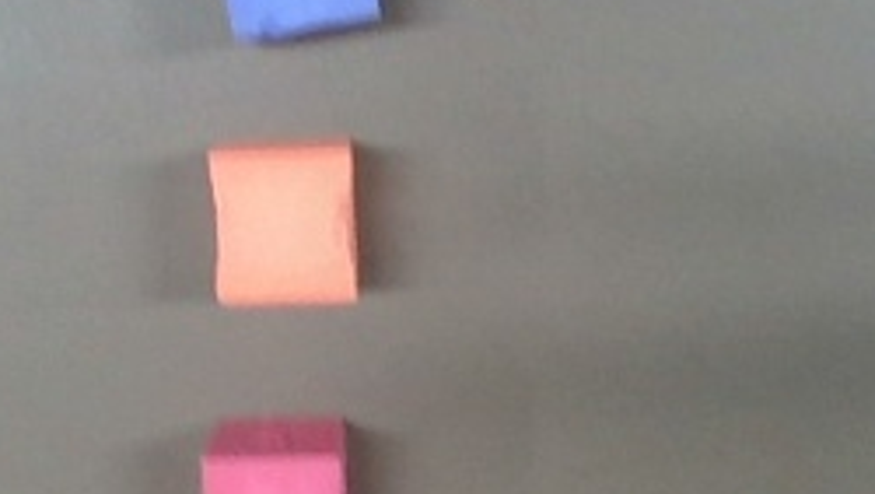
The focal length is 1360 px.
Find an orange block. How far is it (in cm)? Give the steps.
Pixel: (278, 194)
Opposite edges: (281, 143), (287, 301)
Span in the image = sqrt((287 - 281)^2 + (301 - 143)^2) = 158 px
Actual span ≈ 6.6 cm
Distance = focal length * actual span / span in the image = 1360 * 6.6 / 158 = 56.8 cm
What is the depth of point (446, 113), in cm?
61.9
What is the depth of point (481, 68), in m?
0.616
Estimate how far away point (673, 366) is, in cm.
62.6
